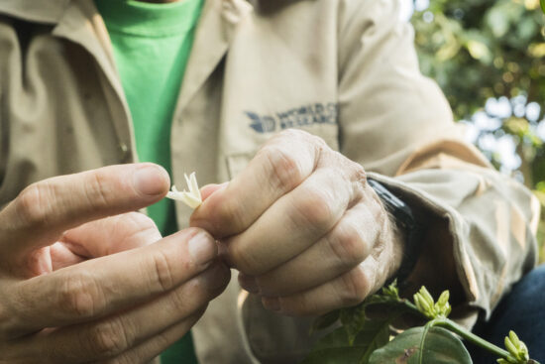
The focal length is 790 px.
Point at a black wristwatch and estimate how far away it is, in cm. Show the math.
Location: (404, 226)
Endpoints: (375, 180), (413, 268)
Size in the image = sqrt((413 - 375)^2 + (268 - 180)^2) = 96 px
Real size ≈ 5.7 cm
Depth = focal length * real size / size in the image = 790 * 5.7 / 96 = 46.9 cm
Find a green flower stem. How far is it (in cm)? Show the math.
Location: (470, 336)
Endpoints: (434, 319), (508, 356)
Size in the image = sqrt((508 - 434)^2 + (356 - 319)^2) = 83 px
Real size ≈ 3.7 cm
Depth = focal length * real size / size in the image = 790 * 3.7 / 83 = 35.2 cm
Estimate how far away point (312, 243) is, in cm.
37.9
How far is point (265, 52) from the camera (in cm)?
68.6
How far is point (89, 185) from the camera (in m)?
0.368
